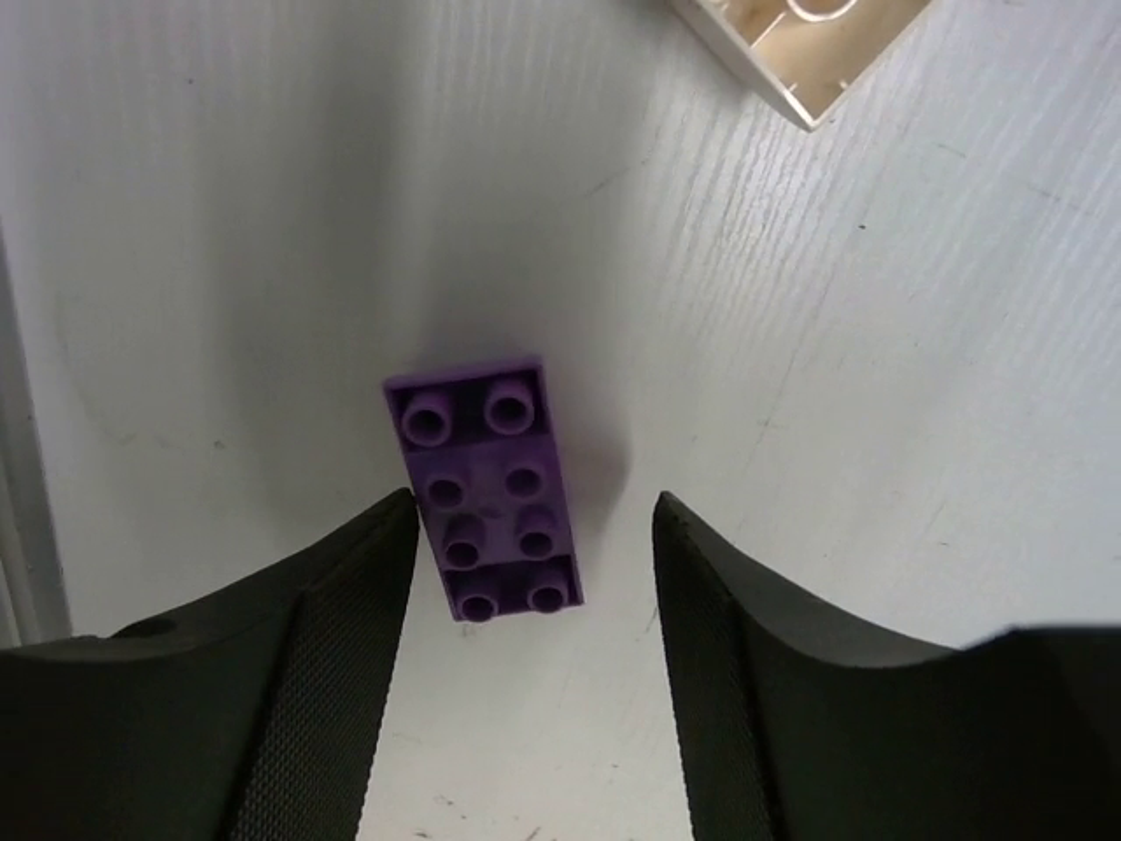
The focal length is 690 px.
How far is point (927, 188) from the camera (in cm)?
13.5
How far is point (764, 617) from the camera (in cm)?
8.1
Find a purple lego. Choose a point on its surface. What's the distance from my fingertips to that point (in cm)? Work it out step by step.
Where the fingertips would meet: at (531, 507), depth ≈ 14.9 cm
Purple lego: at (480, 489), depth ≈ 14.0 cm
Forward = object depth - fingertip depth = 14.0 - 14.9 = -0.9 cm
Right of the fingertips ≈ -1.0 cm
Down from the fingertips ≈ -0.5 cm
Total distance = √(forward² + right² + down²) = √((-0.9)² + (-1.0)² + (-0.5)²) = 1.4 cm
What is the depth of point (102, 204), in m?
0.132
